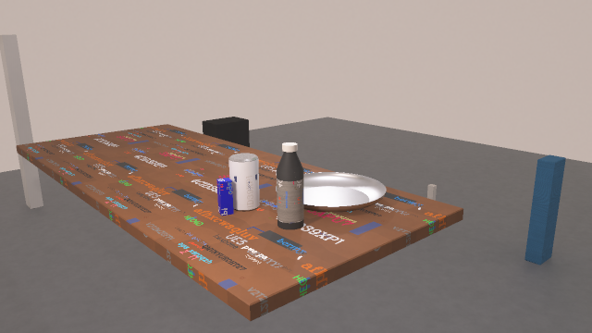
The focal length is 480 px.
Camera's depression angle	16°
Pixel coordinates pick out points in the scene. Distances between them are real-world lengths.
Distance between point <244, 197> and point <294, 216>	15 cm
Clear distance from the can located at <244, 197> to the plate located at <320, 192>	4 cm
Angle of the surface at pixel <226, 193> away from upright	0°
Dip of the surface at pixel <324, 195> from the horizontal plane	0°
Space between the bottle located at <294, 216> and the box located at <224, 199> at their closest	12 cm
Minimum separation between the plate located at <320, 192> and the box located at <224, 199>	11 cm
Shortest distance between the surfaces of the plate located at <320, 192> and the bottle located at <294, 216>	2 cm
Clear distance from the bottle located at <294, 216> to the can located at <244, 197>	9 cm
